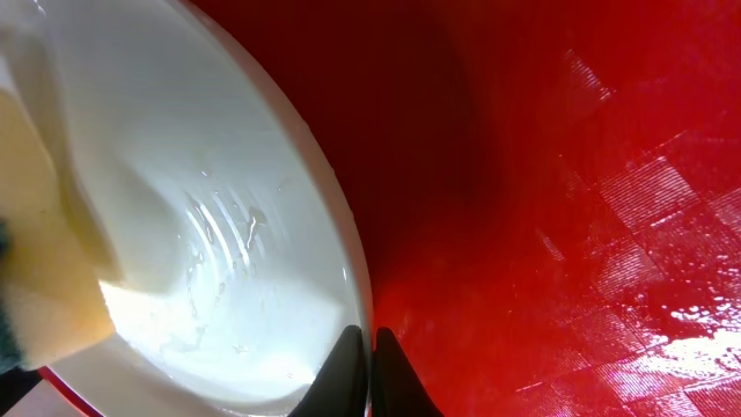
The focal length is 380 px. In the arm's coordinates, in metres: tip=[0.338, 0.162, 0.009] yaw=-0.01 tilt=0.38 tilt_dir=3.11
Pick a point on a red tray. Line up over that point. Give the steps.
Red tray: at (556, 232)
Going straight down, the gripper lands at: (386, 308)
Error right in the image: about 0.039 m
Error up in the image: about 0.033 m
Image right, in the arm's axes = (cos(yaw), sin(yaw)) = (cos(-0.01), sin(-0.01)) = (1.000, -0.010)
Image up, in the arm's axes = (-sin(yaw), cos(yaw)) = (0.010, 1.000)
Move = error right * image right + error up * image up = 0.039 * (1.000, -0.010) + 0.033 * (0.010, 1.000) = (0.039, 0.033) m
New position = tip + move = (0.338, 0.162) + (0.039, 0.033) = (0.377, 0.195) m
Distance to move = sqrt(0.039^2 + 0.033^2) = 0.051 m
Lined up before moving (within 0.02 m)? 0.051 >= 0.02, so no
